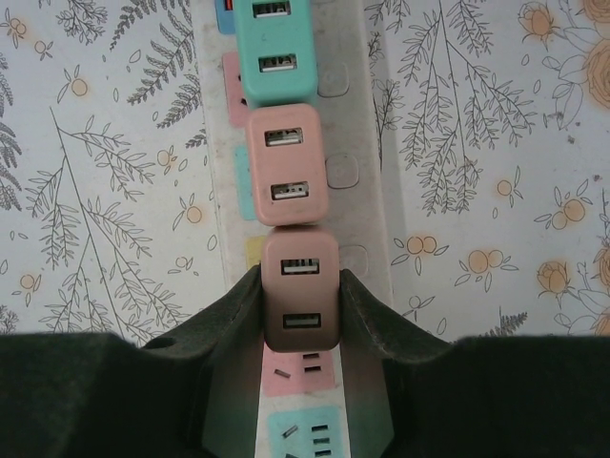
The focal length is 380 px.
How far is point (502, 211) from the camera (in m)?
0.21
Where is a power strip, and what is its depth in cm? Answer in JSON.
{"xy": [344, 104], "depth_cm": 16.8}
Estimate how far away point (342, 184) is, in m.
0.17
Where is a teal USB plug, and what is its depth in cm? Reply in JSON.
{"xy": [274, 31], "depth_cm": 12.1}
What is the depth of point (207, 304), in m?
0.20
